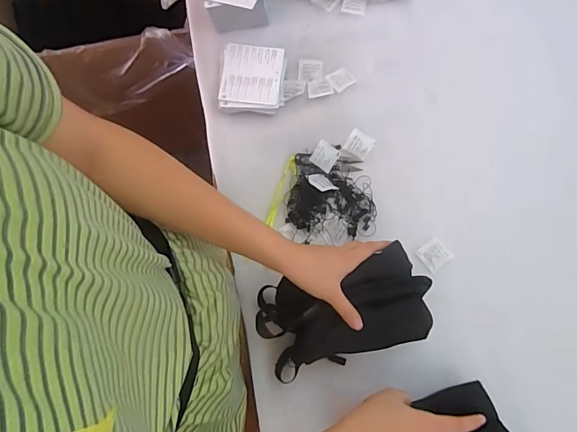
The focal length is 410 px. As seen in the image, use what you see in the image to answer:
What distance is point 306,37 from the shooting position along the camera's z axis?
0.693 meters

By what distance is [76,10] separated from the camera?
4.209ft

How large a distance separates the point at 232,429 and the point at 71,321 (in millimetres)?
317

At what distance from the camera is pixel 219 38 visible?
0.708 meters

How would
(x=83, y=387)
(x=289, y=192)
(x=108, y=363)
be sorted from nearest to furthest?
(x=83, y=387), (x=108, y=363), (x=289, y=192)

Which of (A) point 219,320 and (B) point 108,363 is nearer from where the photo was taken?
(B) point 108,363

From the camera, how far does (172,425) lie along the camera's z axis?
35.9 centimetres

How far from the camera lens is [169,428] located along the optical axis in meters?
0.353

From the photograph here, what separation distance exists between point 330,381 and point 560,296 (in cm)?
41.9

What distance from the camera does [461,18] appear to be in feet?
2.218

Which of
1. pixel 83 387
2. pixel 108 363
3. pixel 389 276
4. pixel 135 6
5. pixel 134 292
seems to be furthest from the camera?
pixel 135 6

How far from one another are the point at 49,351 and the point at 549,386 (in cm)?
66.7

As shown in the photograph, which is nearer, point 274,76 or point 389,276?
point 389,276

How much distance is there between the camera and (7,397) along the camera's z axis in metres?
0.203

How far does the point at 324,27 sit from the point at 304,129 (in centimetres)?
20.0

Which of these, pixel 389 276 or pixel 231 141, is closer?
pixel 389 276

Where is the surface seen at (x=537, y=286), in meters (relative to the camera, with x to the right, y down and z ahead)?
(0.415, 0.117, 0.647)

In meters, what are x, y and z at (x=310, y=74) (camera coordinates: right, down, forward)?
(0.037, -0.232, 0.667)

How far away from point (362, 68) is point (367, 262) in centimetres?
34.1

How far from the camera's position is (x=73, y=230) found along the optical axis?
0.256 m

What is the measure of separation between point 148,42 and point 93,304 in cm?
79.4

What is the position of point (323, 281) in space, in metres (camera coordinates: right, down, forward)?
(0.041, 0.075, 0.466)

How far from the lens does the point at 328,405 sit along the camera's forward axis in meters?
0.535
